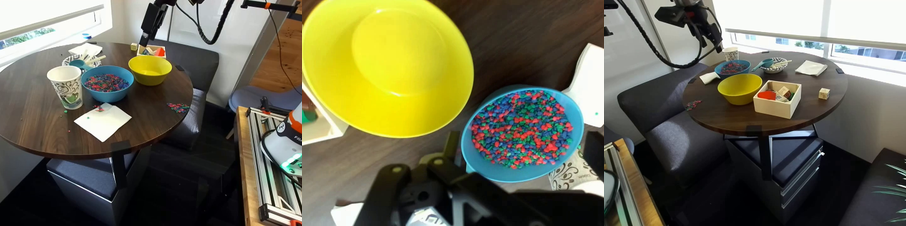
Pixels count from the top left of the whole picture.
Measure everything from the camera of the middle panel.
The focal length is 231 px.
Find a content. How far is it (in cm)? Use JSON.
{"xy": [520, 129], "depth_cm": 35.9}
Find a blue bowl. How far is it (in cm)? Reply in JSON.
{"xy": [510, 174], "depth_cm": 37.9}
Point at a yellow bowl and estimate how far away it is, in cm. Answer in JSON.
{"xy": [401, 117], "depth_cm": 31.2}
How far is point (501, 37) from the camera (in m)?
0.30
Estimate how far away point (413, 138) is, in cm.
38.8
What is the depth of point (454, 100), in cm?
29.7
